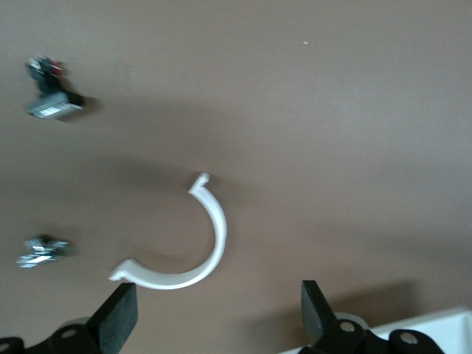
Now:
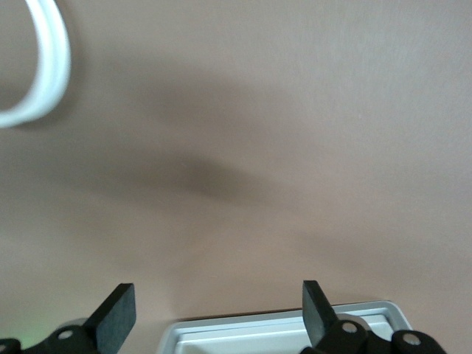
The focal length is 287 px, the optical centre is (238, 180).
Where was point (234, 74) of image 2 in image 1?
[338, 240]
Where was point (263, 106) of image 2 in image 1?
[357, 256]
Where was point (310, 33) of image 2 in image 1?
[385, 215]
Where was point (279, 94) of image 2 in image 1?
[367, 249]
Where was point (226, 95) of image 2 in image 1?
[332, 252]
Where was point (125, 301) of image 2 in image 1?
on the gripper
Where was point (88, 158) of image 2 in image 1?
[232, 299]
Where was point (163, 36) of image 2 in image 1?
[292, 223]
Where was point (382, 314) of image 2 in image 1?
out of view
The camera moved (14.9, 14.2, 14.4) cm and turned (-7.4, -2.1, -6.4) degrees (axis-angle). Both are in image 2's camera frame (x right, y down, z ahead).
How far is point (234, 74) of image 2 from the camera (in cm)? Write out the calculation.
Match in image 1: (338, 240)
Lens distortion: small
Without the rotation = (338, 240) rotated by (7.4, 2.1, 6.4) degrees = (342, 214)
Disparity in y = 214 - 74 = 140 px
Pixels from centre = 214 - 180 = 34 px
Depth = (focal length * move down - pixels from centre * move ahead) / disparity = (287 * 14.2 - 34 * 14.4) / 140 = (4075.4 - 489.6) / 140 = 3585.8 / 140 = 25.6 cm
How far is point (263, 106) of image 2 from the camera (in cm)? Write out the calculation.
Match in image 1: (357, 256)
Lens distortion: small
Without the rotation = (357, 256) rotated by (7.4, 2.1, 6.4) degrees = (359, 231)
Disparity in y = 231 - 106 = 125 px
Pixels from centre = 231 - 180 = 51 px
Depth = (focal length * move down - pixels from centre * move ahead) / disparity = (287 * 14.2 - 51 * 14.4) / 125 = (4075.4 - 734.4) / 125 = 3341 / 125 = 26.7 cm
